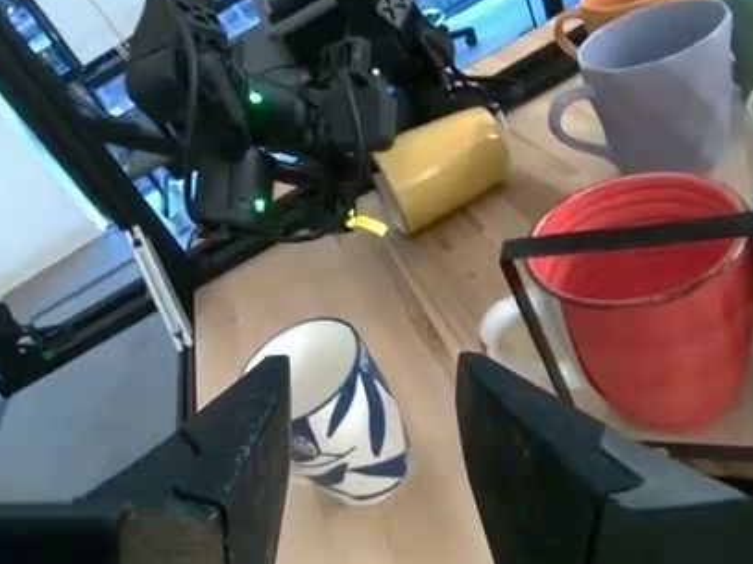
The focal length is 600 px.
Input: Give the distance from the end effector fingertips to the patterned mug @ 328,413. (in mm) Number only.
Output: 227
